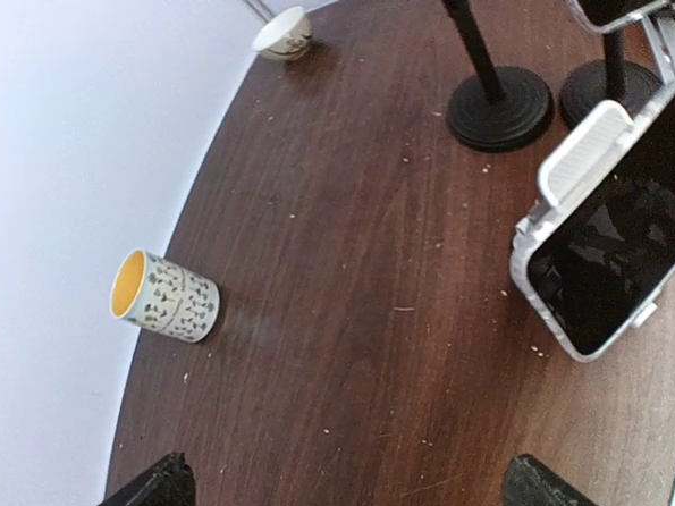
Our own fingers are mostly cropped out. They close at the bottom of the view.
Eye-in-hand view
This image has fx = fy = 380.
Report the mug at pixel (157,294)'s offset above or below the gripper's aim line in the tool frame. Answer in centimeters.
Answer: 8.3 centimeters down
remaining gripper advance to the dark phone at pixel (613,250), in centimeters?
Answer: Roughly 7.9 centimeters
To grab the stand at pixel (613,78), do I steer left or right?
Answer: Right
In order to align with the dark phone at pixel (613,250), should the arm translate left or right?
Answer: Right
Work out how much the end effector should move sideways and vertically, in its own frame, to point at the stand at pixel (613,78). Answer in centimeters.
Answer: 22.7 centimeters to the right / 14.8 centimeters up
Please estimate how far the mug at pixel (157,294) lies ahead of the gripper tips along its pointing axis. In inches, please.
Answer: Roughly 11.2 inches
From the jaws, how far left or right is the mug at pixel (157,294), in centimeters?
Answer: 21.1 centimeters to the left
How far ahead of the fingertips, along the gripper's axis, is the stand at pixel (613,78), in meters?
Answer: Roughly 0.229 meters
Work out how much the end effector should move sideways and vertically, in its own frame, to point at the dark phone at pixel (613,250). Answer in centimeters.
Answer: 12.3 centimeters to the right / 4.0 centimeters up
